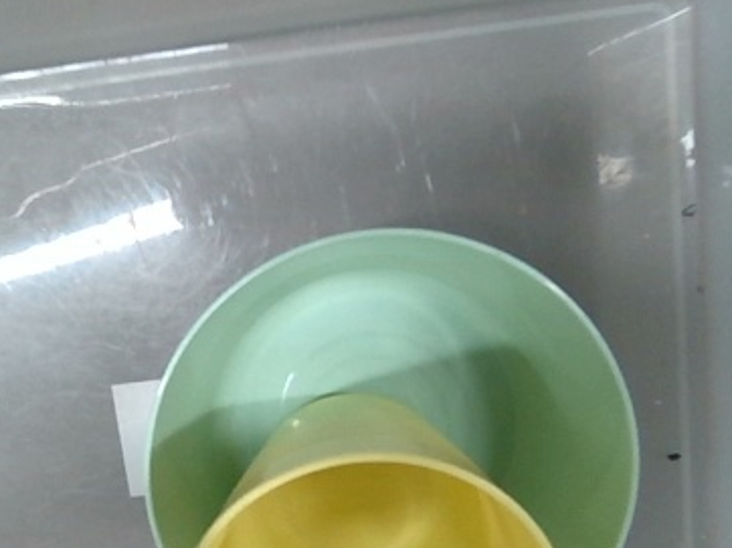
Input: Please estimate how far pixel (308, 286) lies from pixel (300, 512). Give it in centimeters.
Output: 6.7
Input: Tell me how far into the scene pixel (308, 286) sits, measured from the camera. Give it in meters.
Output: 0.227
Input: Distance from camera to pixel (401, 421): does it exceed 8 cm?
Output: yes
